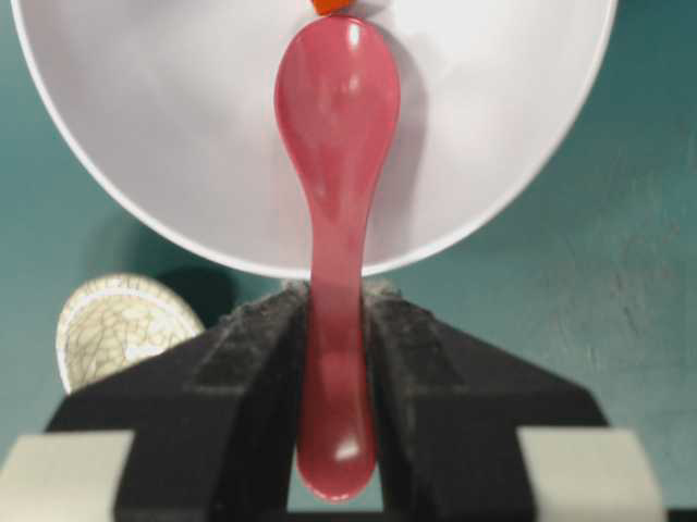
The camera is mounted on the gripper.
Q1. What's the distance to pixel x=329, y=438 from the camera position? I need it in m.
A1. about 0.151 m

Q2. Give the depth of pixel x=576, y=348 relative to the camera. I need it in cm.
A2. about 26.0 cm

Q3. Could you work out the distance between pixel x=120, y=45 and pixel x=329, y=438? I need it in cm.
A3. about 13.0 cm

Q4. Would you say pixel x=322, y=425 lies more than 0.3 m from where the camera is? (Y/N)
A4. N

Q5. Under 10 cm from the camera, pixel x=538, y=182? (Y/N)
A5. N

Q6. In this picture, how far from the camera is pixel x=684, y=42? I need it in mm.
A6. about 221 mm

